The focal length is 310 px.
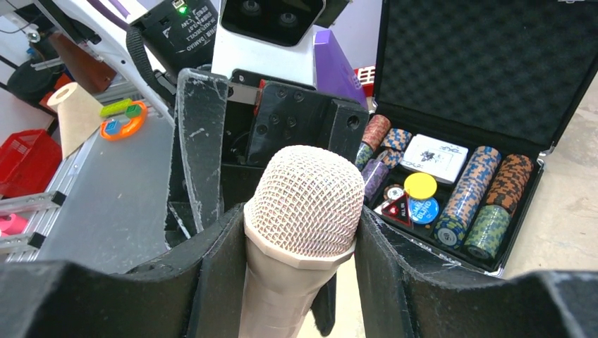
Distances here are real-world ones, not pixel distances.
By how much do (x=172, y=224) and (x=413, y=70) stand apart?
485mm

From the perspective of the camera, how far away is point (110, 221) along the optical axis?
2.171 ft

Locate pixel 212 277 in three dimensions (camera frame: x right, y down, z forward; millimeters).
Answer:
(-25, 28, 83)

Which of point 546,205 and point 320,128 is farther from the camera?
point 546,205

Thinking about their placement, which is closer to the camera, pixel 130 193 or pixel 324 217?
pixel 324 217

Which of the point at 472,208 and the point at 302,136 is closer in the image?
the point at 302,136

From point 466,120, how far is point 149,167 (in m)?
0.68

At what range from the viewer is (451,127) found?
52.6 cm

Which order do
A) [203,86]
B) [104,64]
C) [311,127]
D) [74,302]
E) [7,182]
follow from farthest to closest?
[7,182], [104,64], [311,127], [203,86], [74,302]

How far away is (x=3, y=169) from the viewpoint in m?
2.14

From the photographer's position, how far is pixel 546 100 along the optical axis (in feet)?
1.40

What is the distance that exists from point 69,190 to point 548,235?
99.3 cm

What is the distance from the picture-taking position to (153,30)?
0.625 feet

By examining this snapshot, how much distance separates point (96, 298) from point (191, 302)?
0.04 m

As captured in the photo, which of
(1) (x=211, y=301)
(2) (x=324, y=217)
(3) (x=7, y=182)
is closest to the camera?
(1) (x=211, y=301)

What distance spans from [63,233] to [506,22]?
0.93m

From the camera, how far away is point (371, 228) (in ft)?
0.37

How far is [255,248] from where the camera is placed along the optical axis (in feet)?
0.40

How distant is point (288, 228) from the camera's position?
113 mm

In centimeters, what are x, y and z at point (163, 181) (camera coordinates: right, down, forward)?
(-31.7, 1.8, 68.7)

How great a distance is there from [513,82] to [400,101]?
0.18m

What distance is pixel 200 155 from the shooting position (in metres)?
0.14

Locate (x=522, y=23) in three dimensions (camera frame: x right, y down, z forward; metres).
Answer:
(0.288, -0.198, 0.400)
